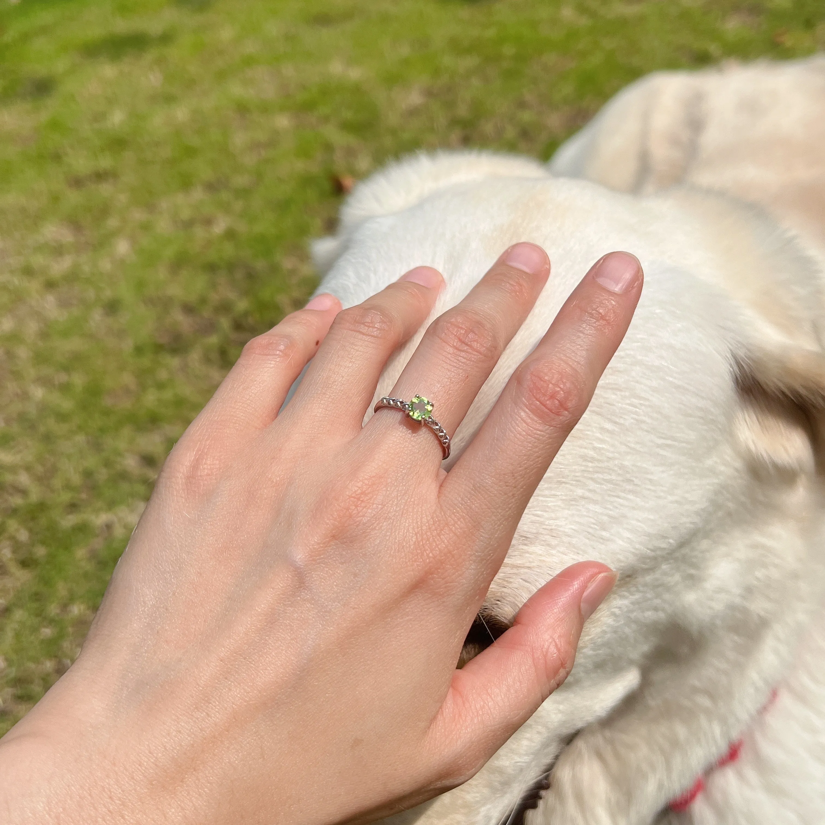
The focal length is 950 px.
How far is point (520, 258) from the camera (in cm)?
24.5
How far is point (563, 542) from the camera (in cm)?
23.1
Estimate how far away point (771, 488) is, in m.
0.26
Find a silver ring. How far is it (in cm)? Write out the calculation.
Position in the image: (419, 416)
Endpoints: (385, 395), (449, 440)
Size in the image = sqrt((449 - 385)^2 + (440 - 395)^2) = 78 px
True size ≈ 1.8 cm
Distance from the camera = focal length * true size / size in the image = 950 * 1.8 / 78 = 21.9 cm
